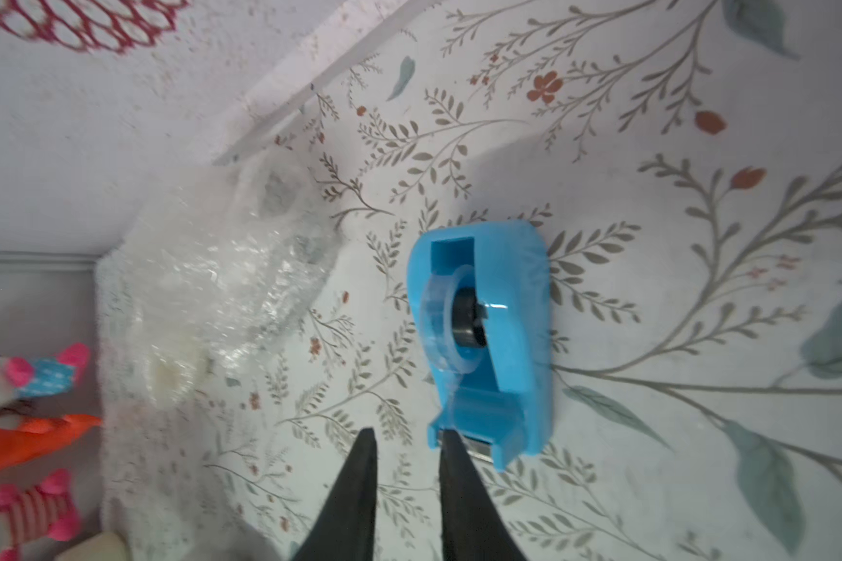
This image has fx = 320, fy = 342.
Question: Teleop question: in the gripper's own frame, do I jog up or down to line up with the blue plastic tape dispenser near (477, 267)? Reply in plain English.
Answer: Move the gripper up.

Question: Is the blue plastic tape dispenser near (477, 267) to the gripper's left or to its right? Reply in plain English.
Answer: Right, no doubt.

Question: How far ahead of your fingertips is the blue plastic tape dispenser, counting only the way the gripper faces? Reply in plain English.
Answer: Close to 0.054 m.

